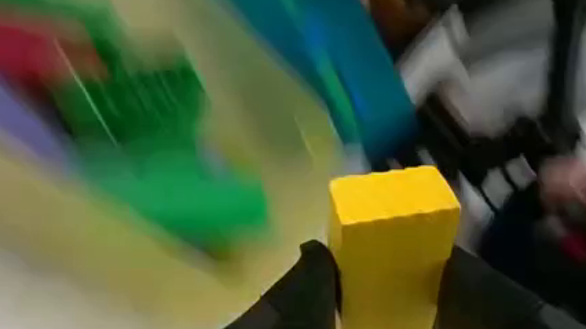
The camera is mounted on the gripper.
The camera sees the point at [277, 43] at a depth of 28.5 cm.
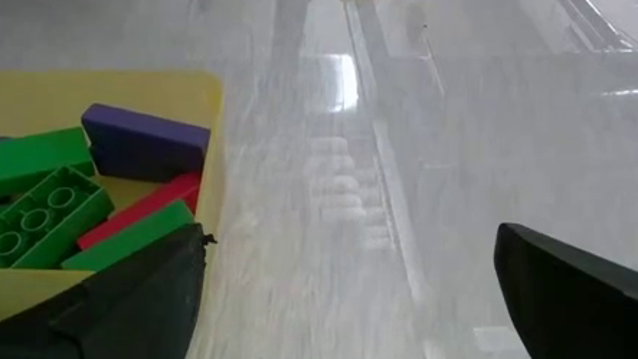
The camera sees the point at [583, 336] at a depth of 8.0 cm.
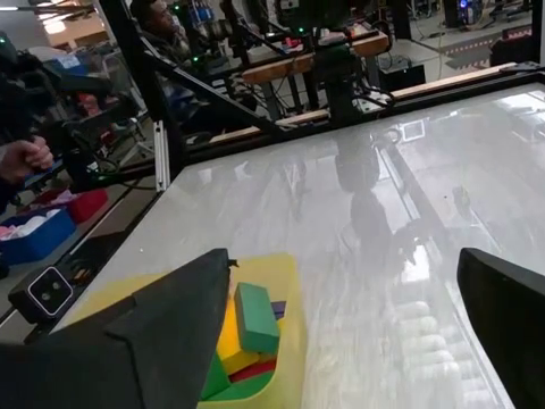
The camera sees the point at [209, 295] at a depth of 9.2 cm.
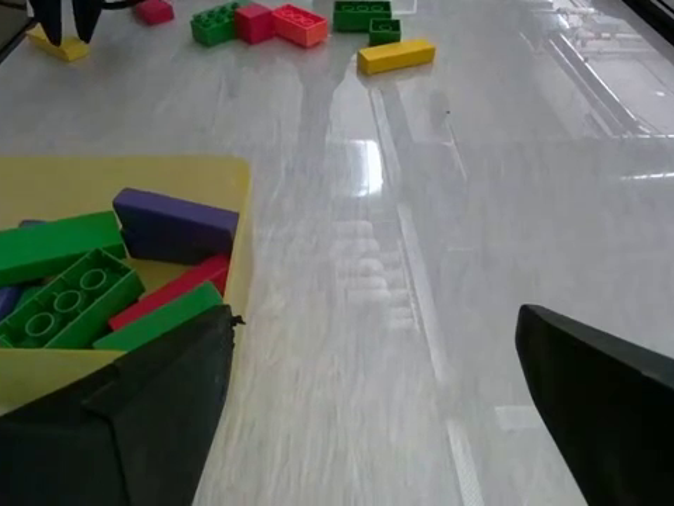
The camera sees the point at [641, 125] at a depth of 41.2 cm.
